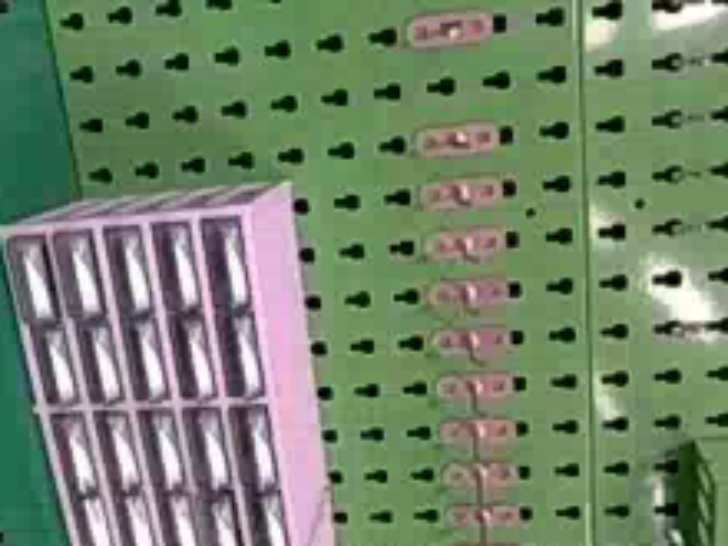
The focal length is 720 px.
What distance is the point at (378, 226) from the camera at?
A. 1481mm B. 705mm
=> B. 705mm
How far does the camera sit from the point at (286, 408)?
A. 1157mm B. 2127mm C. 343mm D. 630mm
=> D. 630mm
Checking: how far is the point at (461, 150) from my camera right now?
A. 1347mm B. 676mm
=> B. 676mm
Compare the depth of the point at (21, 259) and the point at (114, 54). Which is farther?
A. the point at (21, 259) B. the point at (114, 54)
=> B. the point at (114, 54)
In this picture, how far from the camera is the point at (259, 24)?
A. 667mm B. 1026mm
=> A. 667mm
